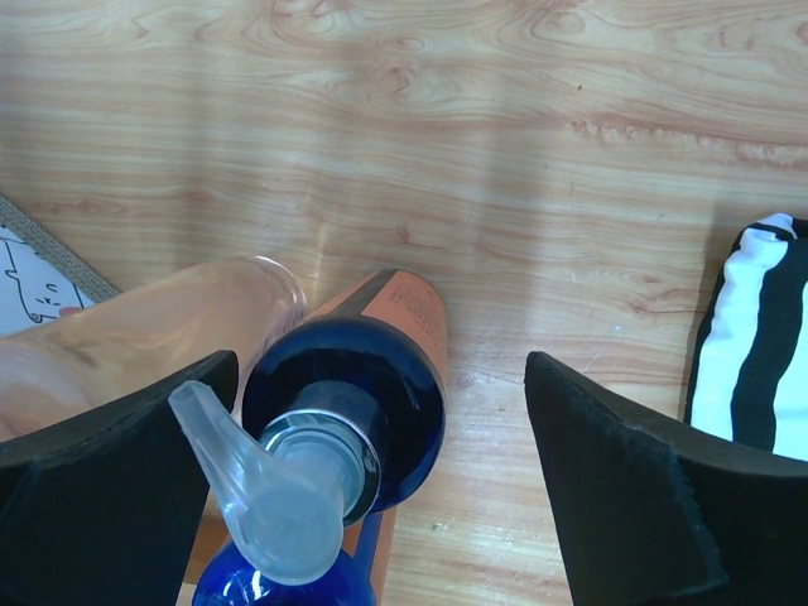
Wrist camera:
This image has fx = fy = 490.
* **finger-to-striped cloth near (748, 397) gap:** 20 centimeters
